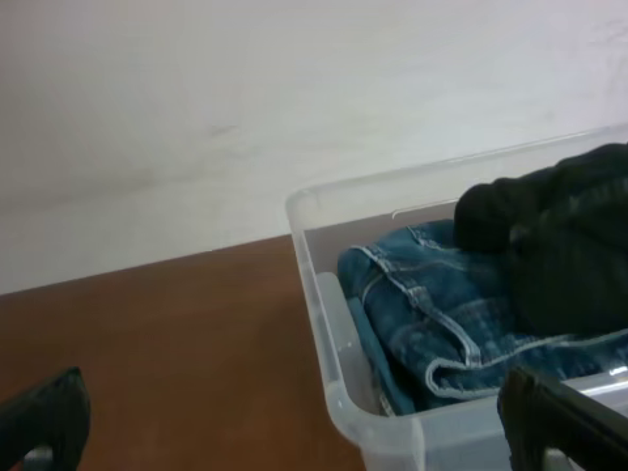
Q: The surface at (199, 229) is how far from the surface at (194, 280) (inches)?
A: Roughly 3.4 in in a straight line.
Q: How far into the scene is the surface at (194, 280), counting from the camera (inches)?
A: I'd say 22.3 in.
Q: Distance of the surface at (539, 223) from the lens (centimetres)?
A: Looks like 28.2 cm.
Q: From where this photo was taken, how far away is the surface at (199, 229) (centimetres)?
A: Around 61.8 cm.
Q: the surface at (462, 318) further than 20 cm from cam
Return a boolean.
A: True
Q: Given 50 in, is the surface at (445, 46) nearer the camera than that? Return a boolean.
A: True
